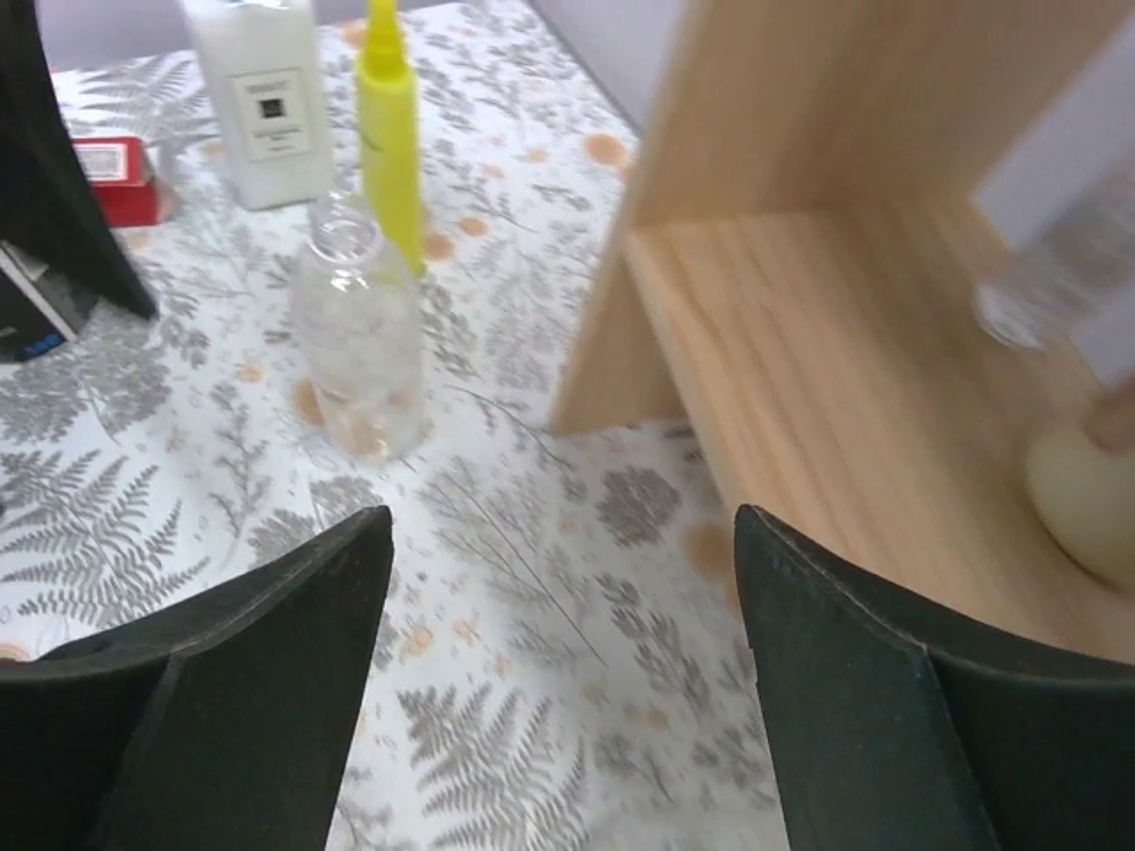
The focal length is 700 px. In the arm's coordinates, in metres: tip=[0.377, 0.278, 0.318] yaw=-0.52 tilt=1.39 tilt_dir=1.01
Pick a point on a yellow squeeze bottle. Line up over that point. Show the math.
Yellow squeeze bottle: pixel (387, 124)
Going straight down, the gripper lands at: (472, 713)
Gap right in the image: about -0.081 m
Gap up in the image: about 0.303 m
Image right, in the arm's axes = (cos(yaw), sin(yaw)) = (cos(-0.52), sin(-0.52)) = (0.868, -0.497)
Image up, in the arm's axes = (-sin(yaw), cos(yaw)) = (0.497, 0.868)
Move = gap right * image right + gap up * image up = -0.081 * (0.868, -0.497) + 0.303 * (0.497, 0.868) = (0.080, 0.303) m
New position = tip + move = (0.377, 0.278) + (0.080, 0.303) = (0.457, 0.581) m
Length of the move = sqrt(0.080^2 + 0.303^2) = 0.313 m
Lined up to begin with (within 0.02 m)? 0.313 >= 0.02, so no
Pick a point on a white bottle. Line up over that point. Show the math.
White bottle: pixel (258, 98)
Going straight down, the gripper lands at: (472, 713)
Gap right in the image: about -0.175 m
Gap up in the image: about 0.363 m
Image right, in the arm's axes = (cos(yaw), sin(yaw)) = (cos(-0.52), sin(-0.52)) = (0.868, -0.497)
Image up, in the arm's axes = (-sin(yaw), cos(yaw)) = (0.497, 0.868)
Move = gap right * image right + gap up * image up = -0.175 * (0.868, -0.497) + 0.363 * (0.497, 0.868) = (0.029, 0.402) m
New position = tip + move = (0.377, 0.278) + (0.029, 0.402) = (0.406, 0.680) m
Length of the move = sqrt(0.029^2 + 0.402^2) = 0.403 m
Lined up to begin with (within 0.02 m)? 0.403 >= 0.02, so no
